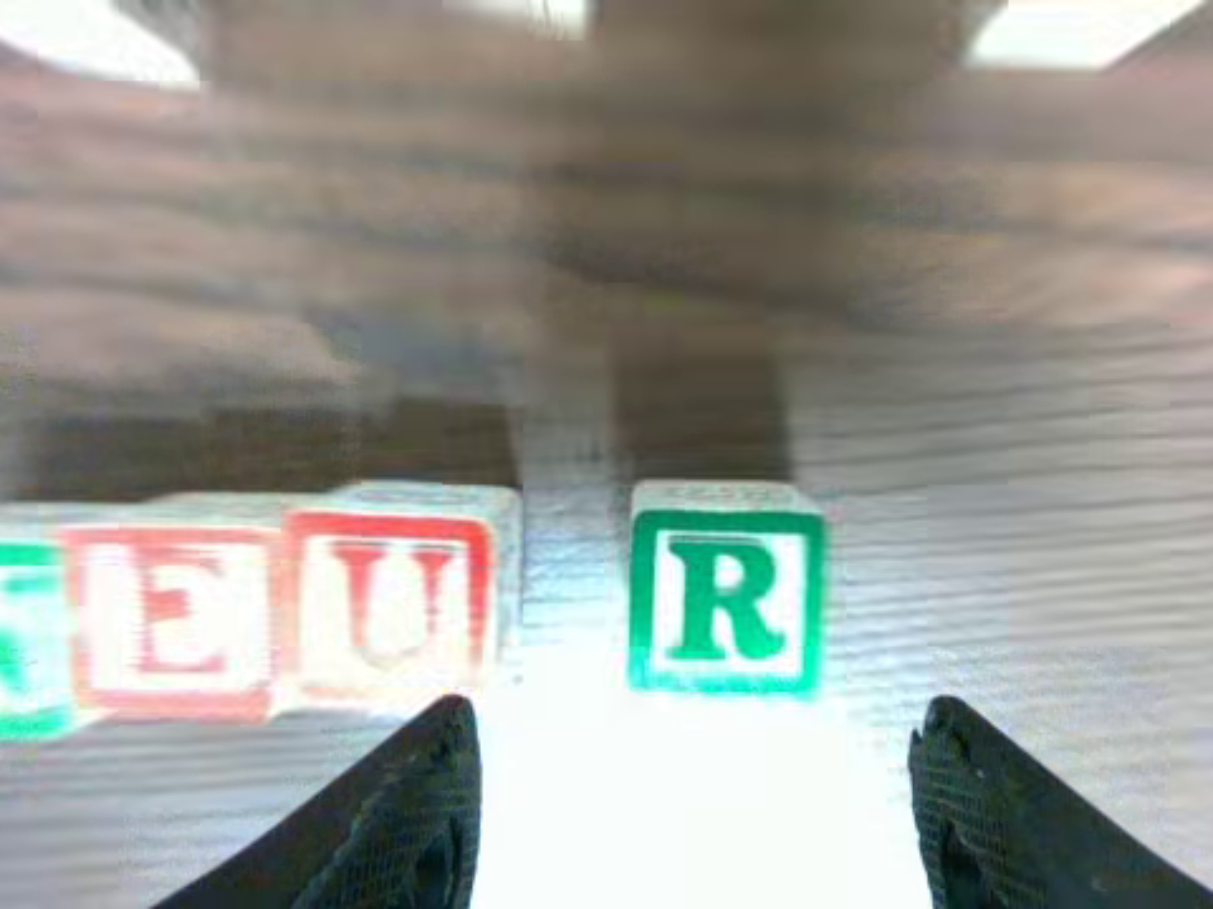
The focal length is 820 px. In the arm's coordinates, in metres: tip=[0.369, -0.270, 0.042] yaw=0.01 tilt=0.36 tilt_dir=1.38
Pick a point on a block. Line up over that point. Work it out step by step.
Block: at (726, 569)
Where the gripper would land: (673, 692)
Error right in the image ≈ 0.006 m
Error up in the image ≈ 0.017 m
Image right, in the arm's axes = (cos(yaw), sin(yaw)) = (cos(0.01), sin(0.01)) = (1.000, 0.010)
Image up, in the arm's axes = (-sin(yaw), cos(yaw)) = (-0.010, 1.000)
Move = error right × image right + error up × image up = 0.006 × (1.000, 0.010) + 0.017 × (-0.010, 1.000) = (0.006, 0.017) m
Goal = tip + move = (0.369, -0.270) + (0.006, 0.017) = (0.375, -0.253) m
Length of the move = √(0.006² + 0.017²) = 0.018 m
Lined up already (within 0.02 m)? 0.018 < 0.02, so yes
